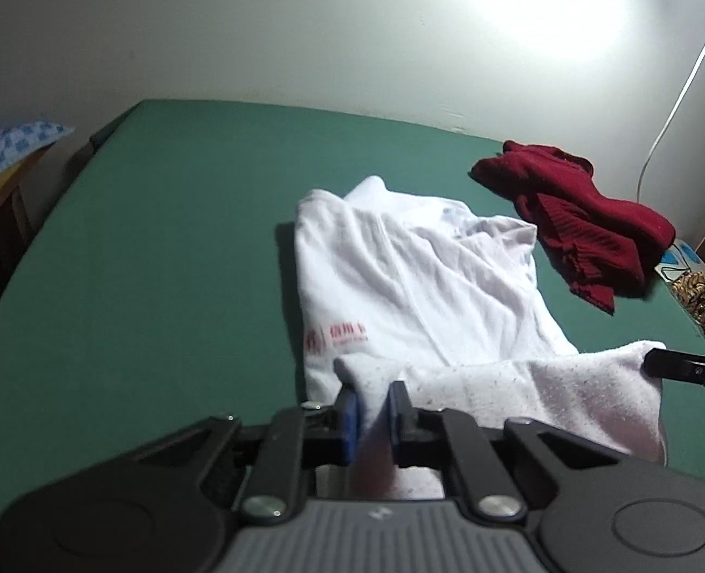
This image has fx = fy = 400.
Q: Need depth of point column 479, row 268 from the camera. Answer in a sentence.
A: The distance from the camera to point column 479, row 268 is 34.2 centimetres.
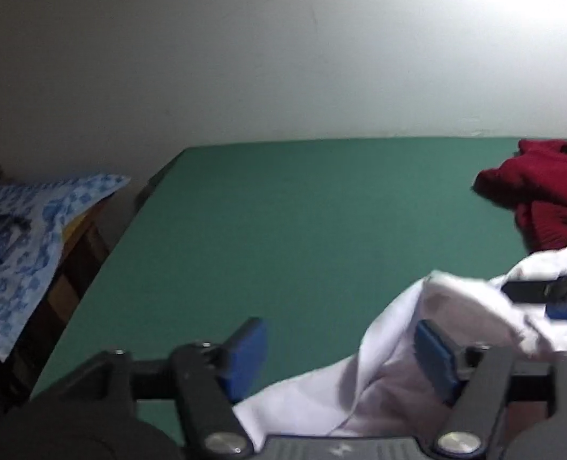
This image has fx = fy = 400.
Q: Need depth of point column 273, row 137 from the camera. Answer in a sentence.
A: The distance from the camera to point column 273, row 137 is 74.7 centimetres.
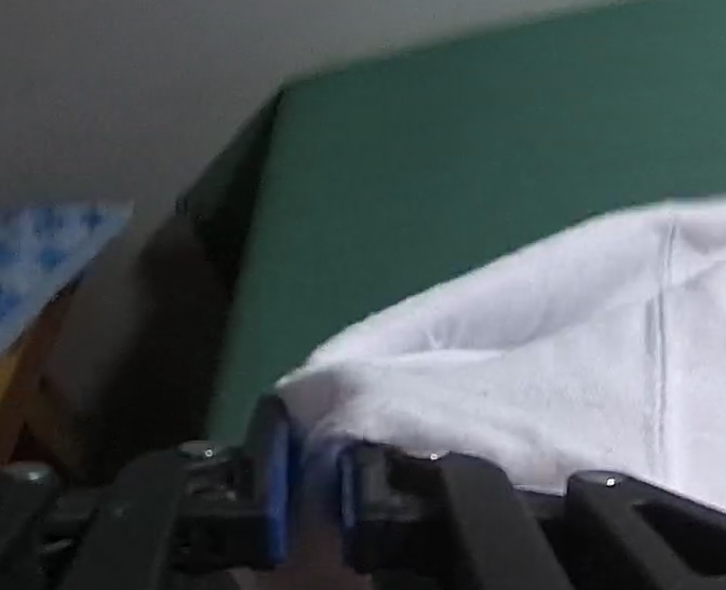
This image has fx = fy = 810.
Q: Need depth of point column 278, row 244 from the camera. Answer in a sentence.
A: The distance from the camera to point column 278, row 244 is 37.1 centimetres.
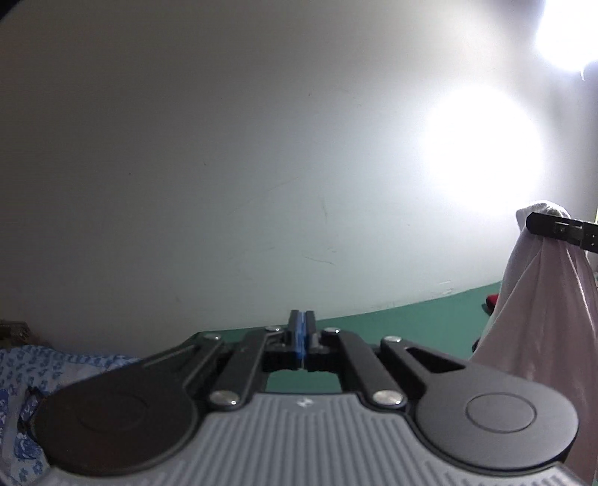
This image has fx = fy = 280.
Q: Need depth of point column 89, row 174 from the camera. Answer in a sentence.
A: The distance from the camera to point column 89, row 174 is 37.0 centimetres.
